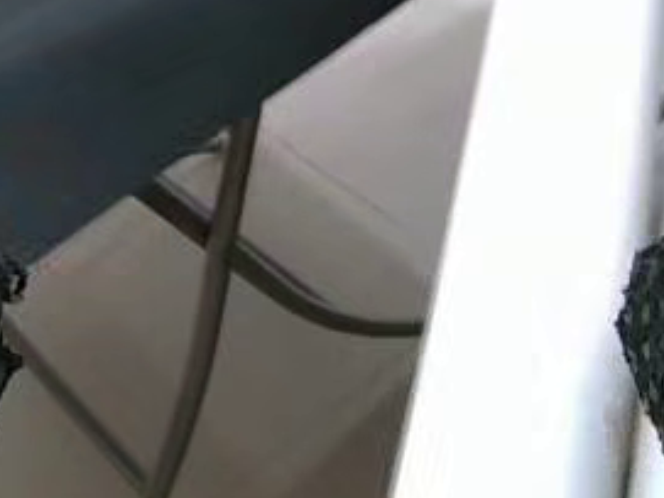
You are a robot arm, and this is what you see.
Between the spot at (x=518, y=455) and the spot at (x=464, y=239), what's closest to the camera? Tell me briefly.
The spot at (x=518, y=455).
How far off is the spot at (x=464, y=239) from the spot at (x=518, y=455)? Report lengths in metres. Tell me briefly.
Close to 0.036 meters.
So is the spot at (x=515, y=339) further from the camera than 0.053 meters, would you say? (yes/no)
Yes.
